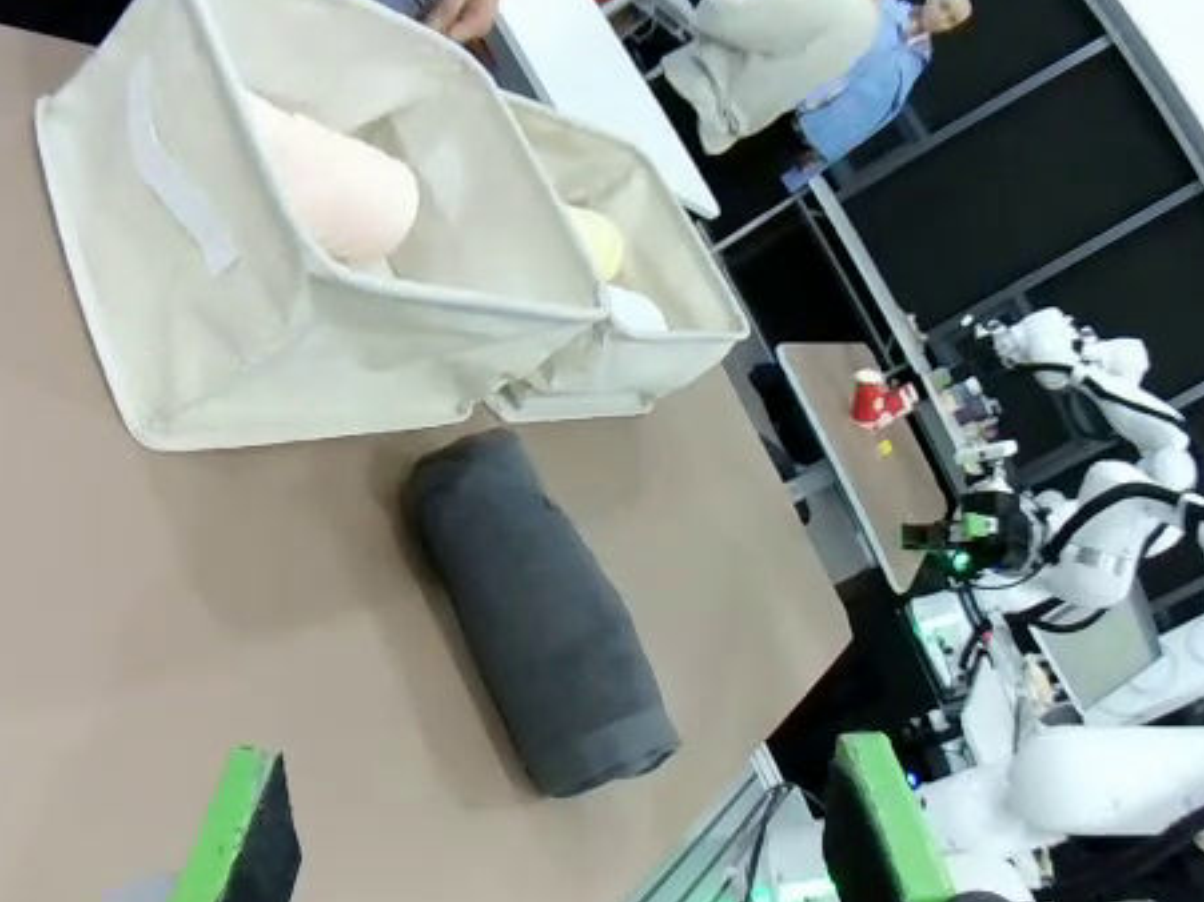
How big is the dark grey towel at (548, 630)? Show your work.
Real span ≈ 19.9 cm
Endpoints: (460, 441), (616, 777)
Span in the image = √((616 - 460)² + (777 - 441)²) = 370 px
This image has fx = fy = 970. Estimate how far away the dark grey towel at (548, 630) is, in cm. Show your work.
Distance from the camera = focal length × real span / span in the image = 970 × 19.9 / 370 = 52.2 cm
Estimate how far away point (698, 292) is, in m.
0.867
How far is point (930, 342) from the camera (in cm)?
395.4
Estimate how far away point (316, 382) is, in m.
0.457
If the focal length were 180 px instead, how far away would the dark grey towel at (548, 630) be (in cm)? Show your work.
Distance from the camera = focal length × real span / span in the image = 180 × 19.9 / 370 = 9.7 cm
